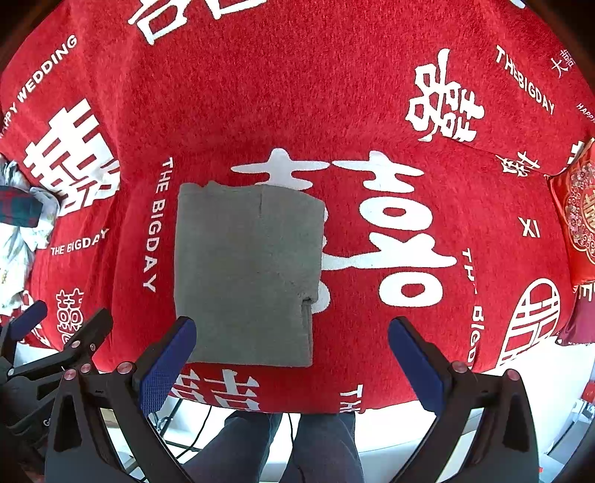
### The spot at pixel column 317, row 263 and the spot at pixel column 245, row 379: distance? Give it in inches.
8.9 in

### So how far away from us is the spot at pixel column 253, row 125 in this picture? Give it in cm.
35.6 cm

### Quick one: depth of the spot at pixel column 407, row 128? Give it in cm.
33.6 cm

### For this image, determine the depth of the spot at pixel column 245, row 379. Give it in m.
0.331 m

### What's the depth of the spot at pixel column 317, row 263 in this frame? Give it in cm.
32.1 cm

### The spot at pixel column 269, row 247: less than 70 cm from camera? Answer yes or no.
Yes

